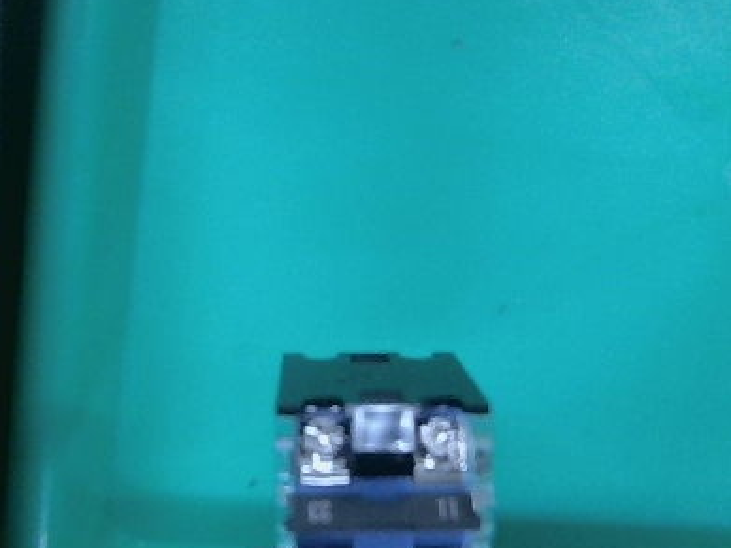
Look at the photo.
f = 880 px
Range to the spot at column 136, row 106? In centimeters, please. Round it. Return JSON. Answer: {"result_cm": 19}
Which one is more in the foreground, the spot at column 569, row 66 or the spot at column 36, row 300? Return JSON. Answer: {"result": "spot at column 36, row 300"}
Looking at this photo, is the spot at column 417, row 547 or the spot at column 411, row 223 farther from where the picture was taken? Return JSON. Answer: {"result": "spot at column 411, row 223"}
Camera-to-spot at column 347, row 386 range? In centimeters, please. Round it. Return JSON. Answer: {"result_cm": 13}
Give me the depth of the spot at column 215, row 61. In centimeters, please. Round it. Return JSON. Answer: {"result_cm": 20}
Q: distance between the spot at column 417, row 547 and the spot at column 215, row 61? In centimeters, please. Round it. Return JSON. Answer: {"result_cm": 12}
